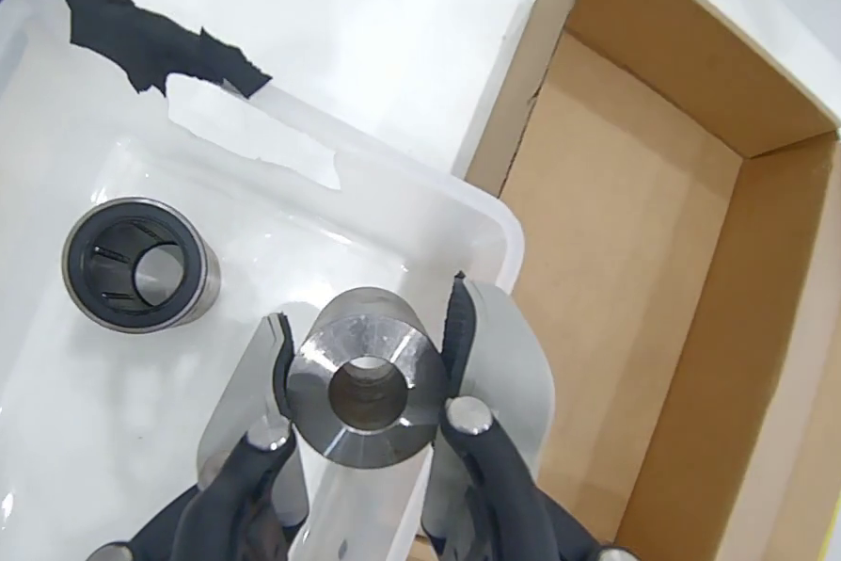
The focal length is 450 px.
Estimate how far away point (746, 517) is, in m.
0.289
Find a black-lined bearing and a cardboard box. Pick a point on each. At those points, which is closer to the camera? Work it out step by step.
Black-lined bearing: at (139, 267), depth ≈ 23.0 cm
Cardboard box: at (712, 274), depth ≈ 32.0 cm
Comparison: 23.0 < 32.0
Closer to the camera: black-lined bearing
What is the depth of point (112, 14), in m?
0.136
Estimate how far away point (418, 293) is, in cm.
25.6
